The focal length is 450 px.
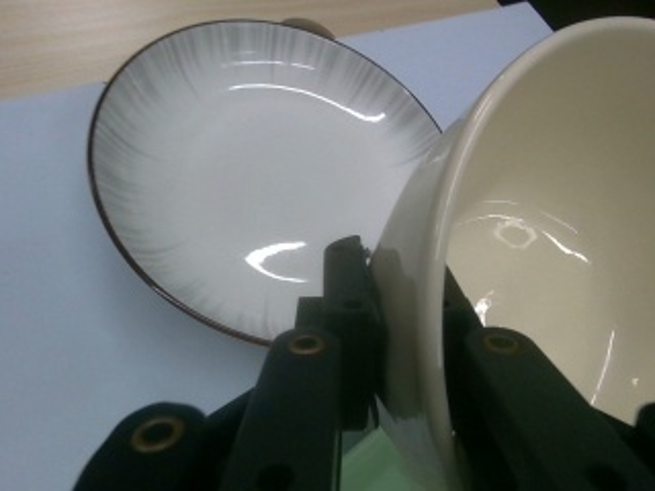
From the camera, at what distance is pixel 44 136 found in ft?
0.668

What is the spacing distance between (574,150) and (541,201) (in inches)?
0.75

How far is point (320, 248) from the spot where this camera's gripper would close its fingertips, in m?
0.110

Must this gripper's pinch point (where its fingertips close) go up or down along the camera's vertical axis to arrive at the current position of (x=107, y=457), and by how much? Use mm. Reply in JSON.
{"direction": "down", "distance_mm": 18}

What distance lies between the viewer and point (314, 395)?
5.6 cm

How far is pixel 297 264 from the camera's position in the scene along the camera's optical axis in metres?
0.214

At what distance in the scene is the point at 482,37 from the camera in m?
0.361

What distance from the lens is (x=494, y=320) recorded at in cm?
12.6

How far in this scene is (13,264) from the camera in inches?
6.98

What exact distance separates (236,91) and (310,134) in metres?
0.045

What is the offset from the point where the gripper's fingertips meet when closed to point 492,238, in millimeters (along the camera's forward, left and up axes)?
(13, -36, 10)

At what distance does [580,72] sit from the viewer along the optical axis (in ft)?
0.292

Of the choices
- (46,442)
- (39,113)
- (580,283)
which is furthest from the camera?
(39,113)

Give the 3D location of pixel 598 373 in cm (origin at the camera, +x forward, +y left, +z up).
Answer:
(11.7, -7.3, -3.4)

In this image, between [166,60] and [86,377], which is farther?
[166,60]

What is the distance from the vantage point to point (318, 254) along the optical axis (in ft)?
0.723

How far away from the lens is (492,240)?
0.415ft

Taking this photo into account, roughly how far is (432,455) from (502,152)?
74mm

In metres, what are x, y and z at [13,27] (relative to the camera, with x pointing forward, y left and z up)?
(0.248, 0.174, 0.121)

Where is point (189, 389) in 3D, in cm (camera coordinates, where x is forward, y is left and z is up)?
(18.0, 5.6, -5.8)

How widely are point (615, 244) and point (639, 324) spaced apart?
0.071 ft

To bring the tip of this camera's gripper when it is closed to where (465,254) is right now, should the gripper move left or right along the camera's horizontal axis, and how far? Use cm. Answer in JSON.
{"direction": "right", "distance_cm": 2.7}

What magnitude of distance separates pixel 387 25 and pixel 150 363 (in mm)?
312

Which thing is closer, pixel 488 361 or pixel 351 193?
pixel 488 361

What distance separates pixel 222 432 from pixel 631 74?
10.2 centimetres

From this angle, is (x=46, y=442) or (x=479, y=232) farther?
(x=46, y=442)

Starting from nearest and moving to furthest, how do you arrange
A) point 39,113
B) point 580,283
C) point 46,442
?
1. point 580,283
2. point 46,442
3. point 39,113
